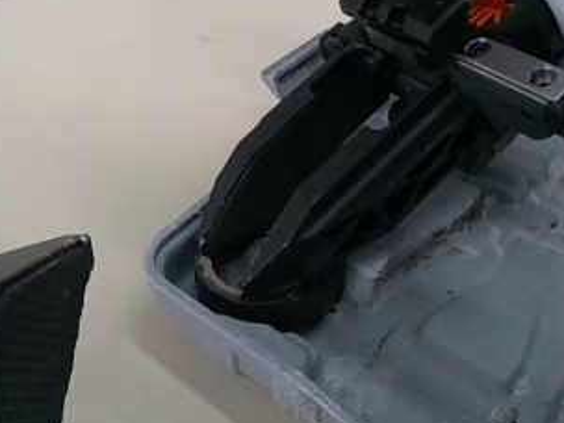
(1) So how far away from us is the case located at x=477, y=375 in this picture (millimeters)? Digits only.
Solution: 190
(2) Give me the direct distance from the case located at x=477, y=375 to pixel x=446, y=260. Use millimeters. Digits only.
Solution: 38
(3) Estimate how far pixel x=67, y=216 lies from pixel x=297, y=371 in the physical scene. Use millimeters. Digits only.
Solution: 106
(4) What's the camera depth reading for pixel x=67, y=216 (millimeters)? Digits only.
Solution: 246
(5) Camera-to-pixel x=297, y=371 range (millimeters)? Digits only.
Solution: 183
